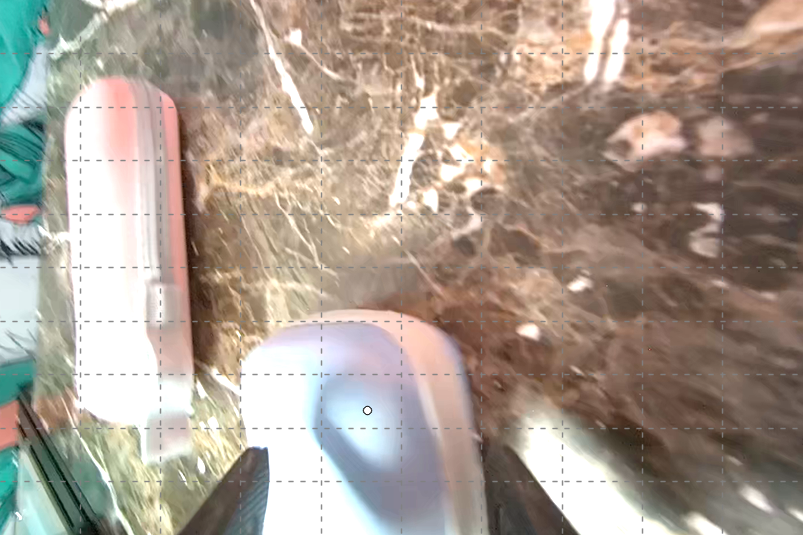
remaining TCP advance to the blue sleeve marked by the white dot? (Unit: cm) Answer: 0.9 centimeters.
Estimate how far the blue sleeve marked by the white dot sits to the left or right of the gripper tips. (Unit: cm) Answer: Left: 0.3 centimeters.
